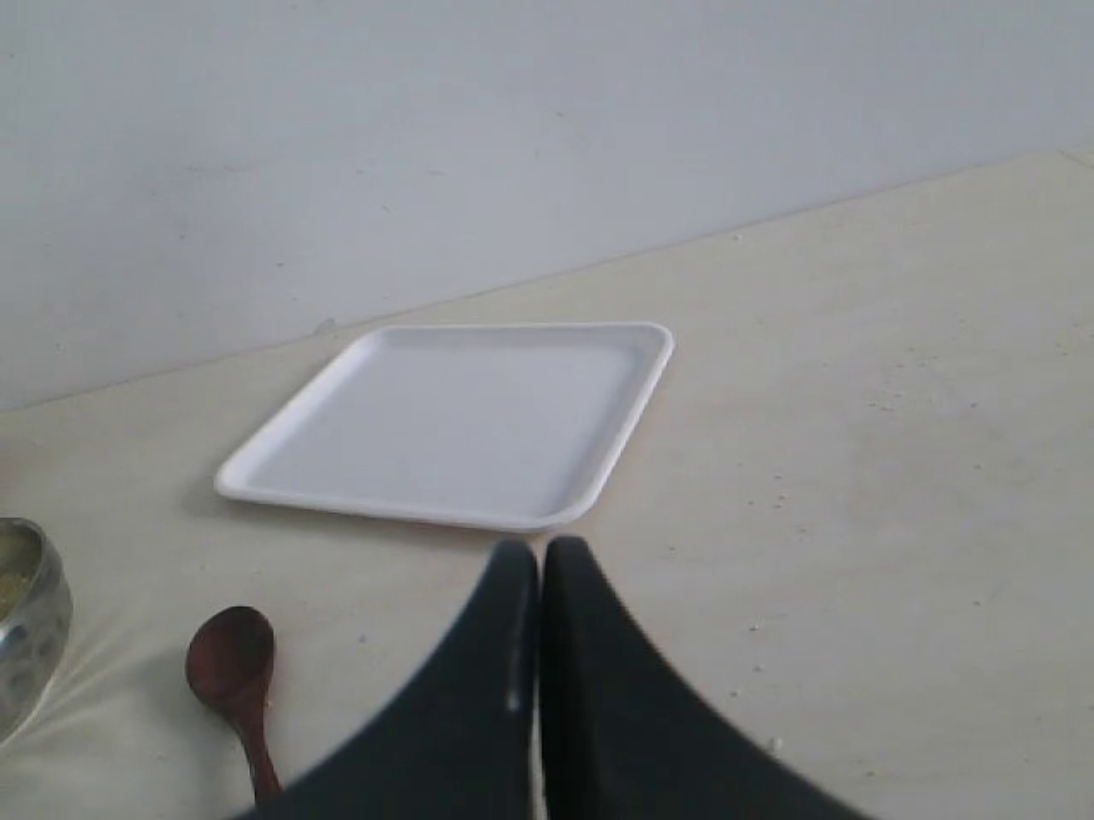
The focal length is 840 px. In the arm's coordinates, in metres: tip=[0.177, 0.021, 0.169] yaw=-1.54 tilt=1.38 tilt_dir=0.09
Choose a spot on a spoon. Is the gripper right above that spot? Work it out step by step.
Spoon: at (236, 675)
Spot straight below the gripper: below the picture
Gap right in the picture ≈ -0.193 m
Gap up in the picture ≈ 0.167 m
Picture right, in the arm's axes = (cos(yaw), sin(yaw)) = (cos(-1.54), sin(-1.54)) = (0.031, -1.000)
Picture up, in the arm's axes = (-sin(yaw), cos(yaw)) = (1.000, 0.031)
Move = gap right · picture right + gap up · picture up = -0.193 · (0.031, -1.000) + 0.167 · (1.000, 0.031) = (0.161, 0.198) m
Goal = tip + move = (0.177, 0.021) + (0.161, 0.198) = (0.338, 0.219) m
Length of the move = √(0.161² + 0.198²) = 0.255 m
Lined up (within 0.02 m)? 0.255 ≥ 0.02, so no
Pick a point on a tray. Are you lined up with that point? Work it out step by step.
Tray: at (462, 424)
Spot straight below the gripper: below the picture
Gap right in the picture ≈ -0.106 m
Gap up in the picture ≈ 0.347 m
Picture right, in the arm's axes = (cos(yaw), sin(yaw)) = (cos(-1.54), sin(-1.54)) = (0.031, -1.000)
Picture up, in the arm's axes = (-sin(yaw), cos(yaw)) = (1.000, 0.031)
Move = gap right · picture right + gap up · picture up = -0.106 · (0.031, -1.000) + 0.347 · (1.000, 0.031) = (0.344, 0.117) m
Goal = tip + move = (0.177, 0.021) + (0.344, 0.117) = (0.521, 0.138) m
Length of the move = √(0.344² + 0.117²) = 0.363 m
Lined up (within 0.02 m)? 0.363 ≥ 0.02, so no
